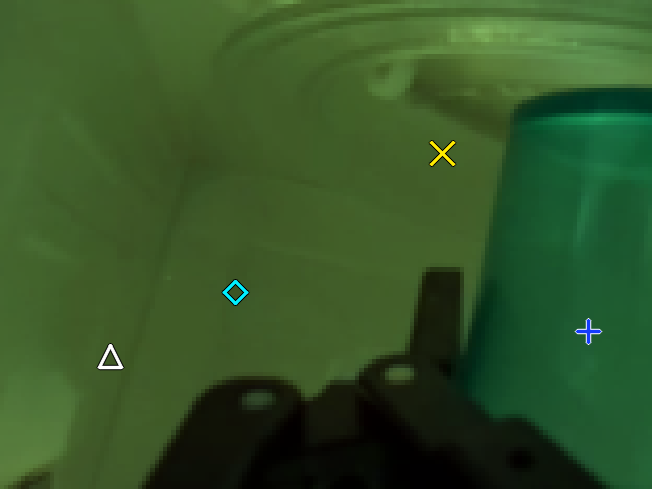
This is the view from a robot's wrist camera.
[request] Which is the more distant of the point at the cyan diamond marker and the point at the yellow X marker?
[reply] The point at the cyan diamond marker.
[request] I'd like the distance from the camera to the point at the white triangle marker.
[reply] 0.319 m.
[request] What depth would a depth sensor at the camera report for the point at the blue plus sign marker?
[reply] 0.140 m.
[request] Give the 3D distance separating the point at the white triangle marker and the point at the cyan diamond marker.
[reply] 0.078 m.
